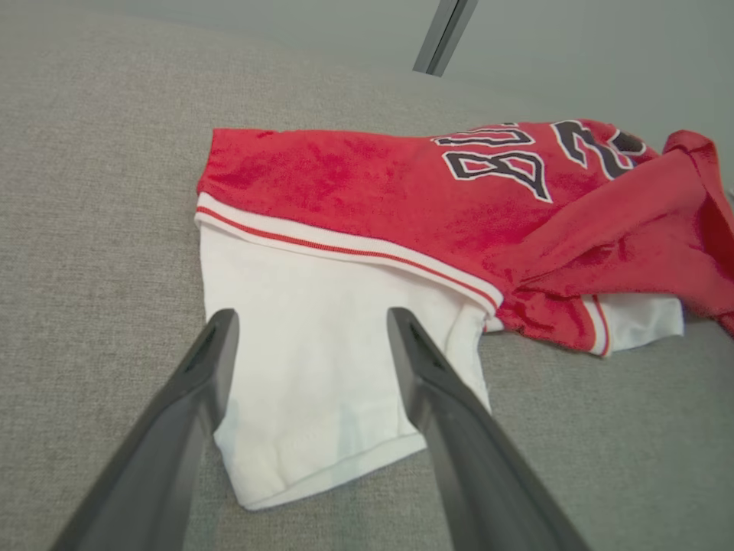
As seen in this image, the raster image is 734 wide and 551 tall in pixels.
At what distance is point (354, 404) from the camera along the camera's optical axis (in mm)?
152

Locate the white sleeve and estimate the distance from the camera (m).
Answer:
(306, 382), 0.151 m

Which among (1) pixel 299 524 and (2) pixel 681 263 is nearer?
(1) pixel 299 524

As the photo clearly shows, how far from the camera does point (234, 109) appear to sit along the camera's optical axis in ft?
0.84

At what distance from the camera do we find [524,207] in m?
0.23

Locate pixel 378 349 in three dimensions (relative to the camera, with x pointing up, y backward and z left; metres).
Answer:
(-0.033, -0.166, -0.005)

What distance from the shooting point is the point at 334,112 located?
29.2cm

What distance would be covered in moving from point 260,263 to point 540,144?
189 mm

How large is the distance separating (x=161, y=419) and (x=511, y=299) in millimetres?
184

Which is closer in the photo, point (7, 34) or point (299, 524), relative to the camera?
point (299, 524)

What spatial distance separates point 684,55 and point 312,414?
102.4cm

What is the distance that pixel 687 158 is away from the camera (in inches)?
11.59

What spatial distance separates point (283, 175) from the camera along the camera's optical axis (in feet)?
0.64

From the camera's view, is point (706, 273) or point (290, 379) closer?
point (290, 379)

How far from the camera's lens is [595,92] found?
2.688ft

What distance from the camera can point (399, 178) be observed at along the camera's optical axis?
0.23 m

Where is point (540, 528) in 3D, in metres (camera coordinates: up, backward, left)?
(-0.036, -0.053, -0.025)
